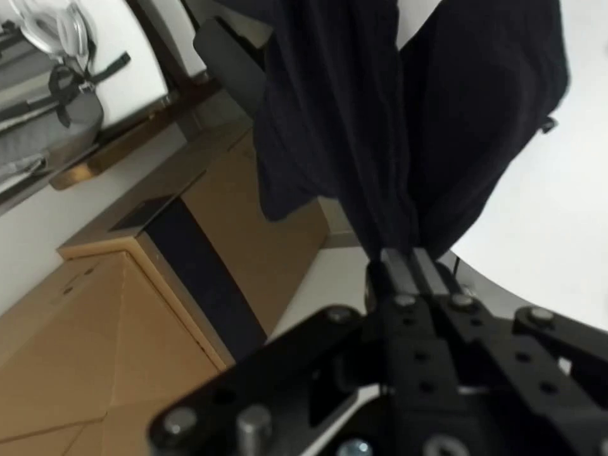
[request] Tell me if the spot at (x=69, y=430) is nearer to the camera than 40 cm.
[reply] No.
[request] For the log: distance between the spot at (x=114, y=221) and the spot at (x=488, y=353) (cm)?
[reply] Roughly 118.0 cm in a straight line.
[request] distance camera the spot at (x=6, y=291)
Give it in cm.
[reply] It's about 110.7 cm away.
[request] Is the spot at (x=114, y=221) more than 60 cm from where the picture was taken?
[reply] Yes.
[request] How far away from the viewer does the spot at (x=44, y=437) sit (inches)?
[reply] Close to 34.5 in.
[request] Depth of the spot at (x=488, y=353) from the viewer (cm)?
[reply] Roughly 9.9 cm from the viewpoint.
